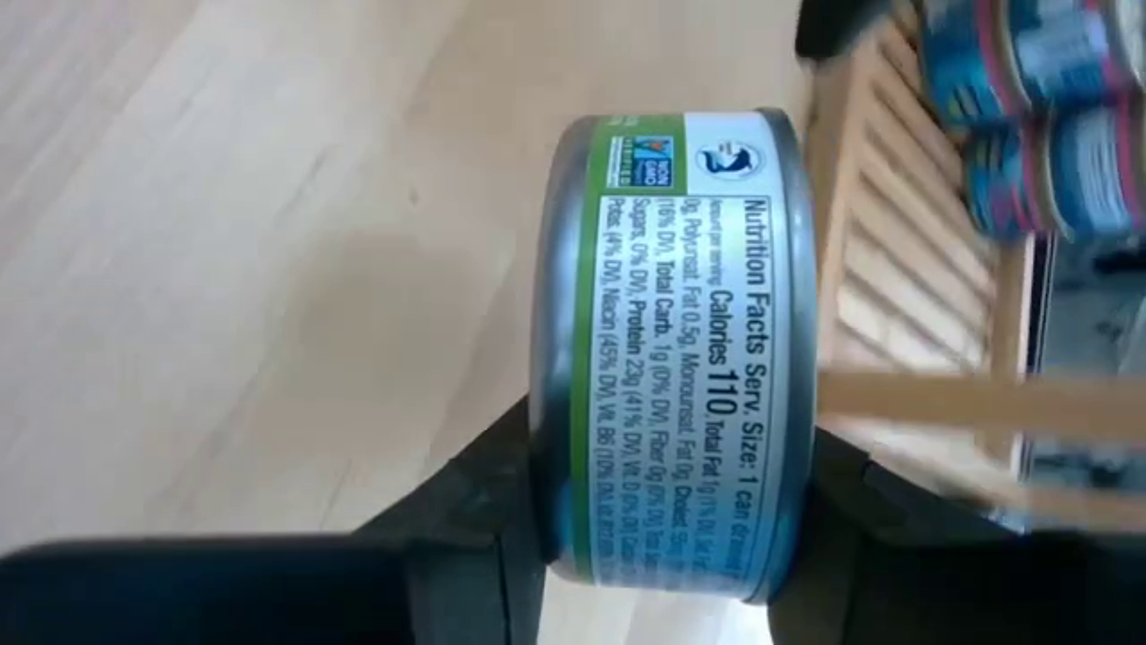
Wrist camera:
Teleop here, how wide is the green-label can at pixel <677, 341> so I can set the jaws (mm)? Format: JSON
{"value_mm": 38}
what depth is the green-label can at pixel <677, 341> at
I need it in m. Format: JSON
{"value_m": 0.077}
